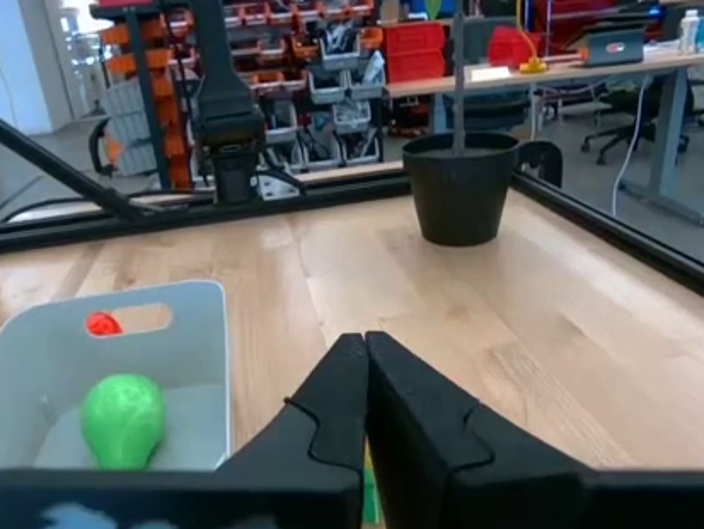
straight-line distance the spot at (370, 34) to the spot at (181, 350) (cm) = 214.4
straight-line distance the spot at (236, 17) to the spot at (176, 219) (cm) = 178.6
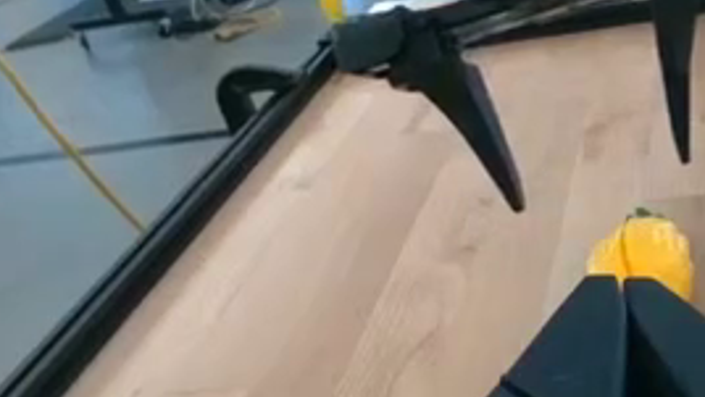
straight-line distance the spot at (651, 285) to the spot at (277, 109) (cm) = 64.0
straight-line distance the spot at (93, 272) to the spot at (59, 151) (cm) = 108.5
